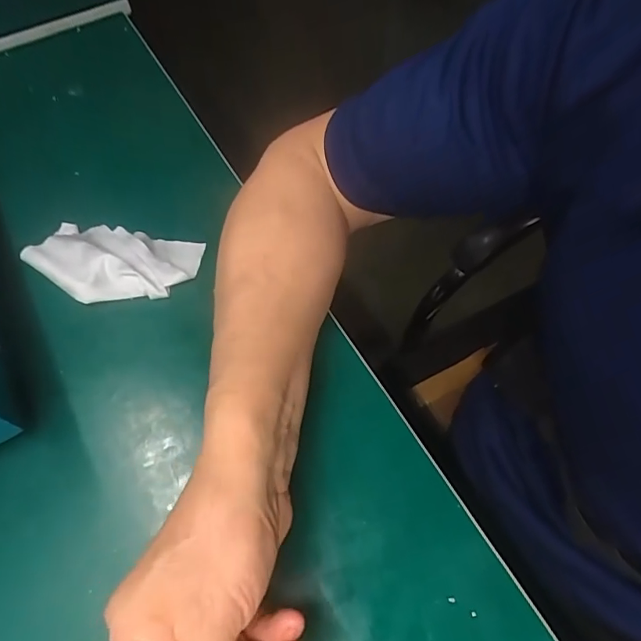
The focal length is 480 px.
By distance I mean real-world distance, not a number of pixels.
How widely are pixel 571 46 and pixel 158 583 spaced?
0.954ft

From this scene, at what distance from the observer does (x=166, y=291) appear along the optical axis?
1.232ft

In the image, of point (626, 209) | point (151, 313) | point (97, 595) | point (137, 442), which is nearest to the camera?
point (626, 209)

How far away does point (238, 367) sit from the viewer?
0.864 ft

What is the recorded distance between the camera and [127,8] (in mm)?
576

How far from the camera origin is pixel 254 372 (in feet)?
0.866

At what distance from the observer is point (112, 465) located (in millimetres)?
319

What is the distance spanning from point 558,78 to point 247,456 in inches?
8.77

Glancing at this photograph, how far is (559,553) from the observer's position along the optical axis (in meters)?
0.388

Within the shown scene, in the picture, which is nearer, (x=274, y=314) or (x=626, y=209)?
(x=626, y=209)

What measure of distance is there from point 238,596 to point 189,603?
0.020m

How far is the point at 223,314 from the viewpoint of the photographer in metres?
0.294

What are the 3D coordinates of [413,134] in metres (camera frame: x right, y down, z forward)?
(0.054, -0.108, 0.283)

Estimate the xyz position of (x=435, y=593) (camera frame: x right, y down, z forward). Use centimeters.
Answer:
(6.5, 15.6, 27.3)

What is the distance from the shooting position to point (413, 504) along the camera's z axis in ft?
0.973

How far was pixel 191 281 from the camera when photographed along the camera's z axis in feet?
1.256

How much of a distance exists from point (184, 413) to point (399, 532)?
16.1 centimetres

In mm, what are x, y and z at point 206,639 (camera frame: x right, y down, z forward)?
(-48, 134, 202)

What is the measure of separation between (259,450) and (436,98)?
207 mm

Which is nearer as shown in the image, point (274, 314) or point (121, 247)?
point (274, 314)

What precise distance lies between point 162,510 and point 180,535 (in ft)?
0.307

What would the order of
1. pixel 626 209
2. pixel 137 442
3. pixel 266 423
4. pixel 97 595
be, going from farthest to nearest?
pixel 137 442 → pixel 97 595 → pixel 266 423 → pixel 626 209

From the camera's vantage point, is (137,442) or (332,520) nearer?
(332,520)
